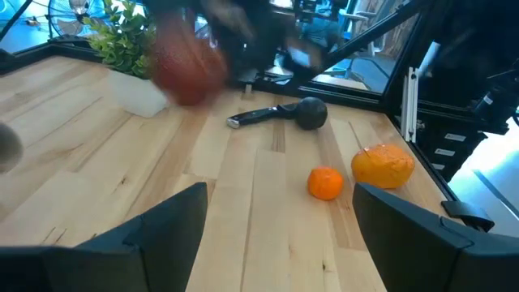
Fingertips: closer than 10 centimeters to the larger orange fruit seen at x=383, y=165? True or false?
False.

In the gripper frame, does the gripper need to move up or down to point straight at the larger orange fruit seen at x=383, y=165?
Down.

